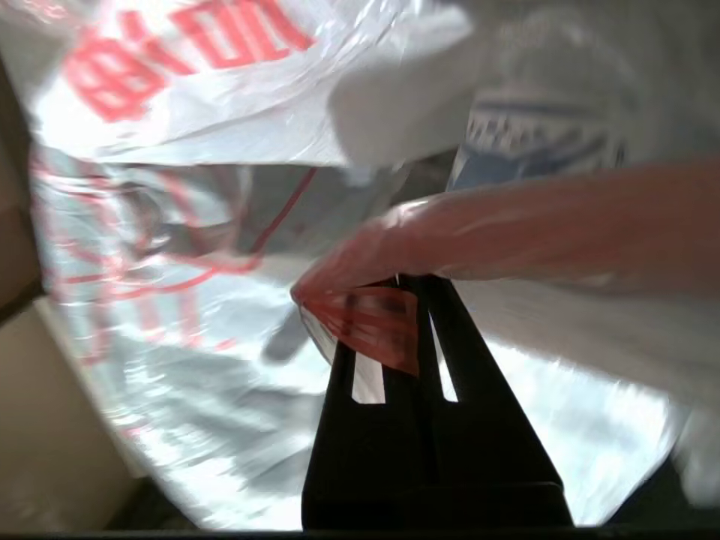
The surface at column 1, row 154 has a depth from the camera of 54 centimeters.
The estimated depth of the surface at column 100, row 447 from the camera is 100 centimeters.
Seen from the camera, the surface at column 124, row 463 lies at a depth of 108 centimeters.
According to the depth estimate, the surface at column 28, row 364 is 80 centimeters from the camera.
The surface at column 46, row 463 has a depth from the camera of 89 centimeters.
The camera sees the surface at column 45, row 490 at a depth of 90 centimeters.
